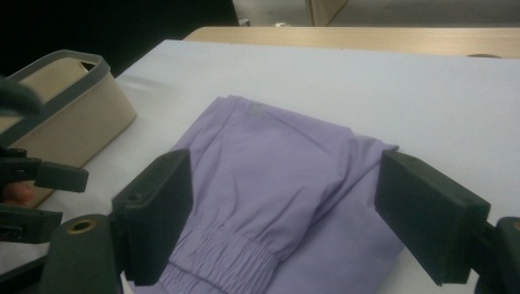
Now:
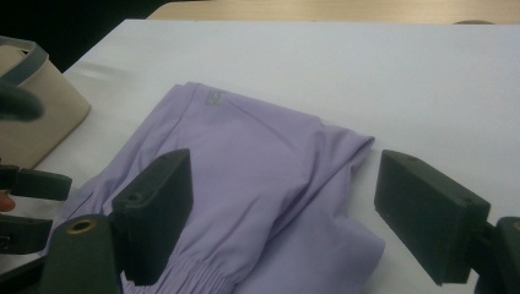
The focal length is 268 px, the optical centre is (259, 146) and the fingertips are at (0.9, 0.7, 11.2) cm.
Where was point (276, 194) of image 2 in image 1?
[317, 186]
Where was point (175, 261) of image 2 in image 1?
[230, 239]
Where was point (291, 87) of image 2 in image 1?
[322, 103]
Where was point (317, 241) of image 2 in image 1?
[353, 226]
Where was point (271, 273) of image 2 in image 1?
[312, 252]
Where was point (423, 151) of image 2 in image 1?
[442, 159]
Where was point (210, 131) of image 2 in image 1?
[251, 137]
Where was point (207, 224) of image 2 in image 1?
[258, 209]
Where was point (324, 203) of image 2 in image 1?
[358, 196]
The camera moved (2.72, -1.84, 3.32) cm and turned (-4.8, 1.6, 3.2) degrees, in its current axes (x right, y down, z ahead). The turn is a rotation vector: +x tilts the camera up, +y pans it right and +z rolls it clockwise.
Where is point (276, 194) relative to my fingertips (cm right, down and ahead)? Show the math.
Match in image 1: (317, 186)
Lens distortion: small
With the camera's turn undone = (317, 186) rotated by (4.8, -1.6, -3.2) degrees = (310, 160)
Shift in x = 310 - 276 = 34 px
Pixels from centre = 310 - 259 = 51 px
Depth = (focal length × move right - pixels from centre × move ahead) / shift = (268 × 2.72 - 51 × 3.32) / 34 = (728.96 - 169.32) / 34 = 559.64 / 34 = 16.5 cm
Right of the camera = (x - centre x) × depth / focal length = (276 - 259) × 16.5 / 268 = 1.0 cm
Down from the camera = (y - centre y) × depth / focal length = (194 - 146) × 16.5 / 268 = 3.0 cm
From the fingertips = (right, down, depth) - fingertips = (1.0, 3.0, 16.5) - (0.9, 0.7, 11.2) = (0.1, 2.3, 5.3) cm
Would the fingertips close on that exact spot? no
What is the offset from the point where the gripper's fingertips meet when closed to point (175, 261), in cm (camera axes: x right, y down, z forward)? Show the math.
Match in image 1: (230, 239)
Lens distortion: small
With the camera's turn undone = (230, 239) rotated by (4.8, -1.6, -3.2) degrees = (228, 216)
Shift in x = 228 - 175 = 53 px
Pixels from centre = 228 - 259 = -31 px
Depth = (focal length × move right - pixels from centre × move ahead) / shift = (268 × 2.72 - (-31) × 3.32) / 53 = (728.96 - (-102.92)) / 53 = 831.88 / 53 = 15.7 cm
Right of the camera = (x - centre x) × depth / focal length = (175 - 259) × 15.7 / 268 = -4.9 cm
Down from the camera = (y - centre y) × depth / focal length = (261 - 146) × 15.7 / 268 = 6.7 cm
From the fingertips = (right, down, depth) - fingertips = (-4.9, 6.7, 15.7) - (0.9, 0.7, 11.2) = (-5.8, 6.0, 4.5) cm
Would the fingertips close on that exact spot? no
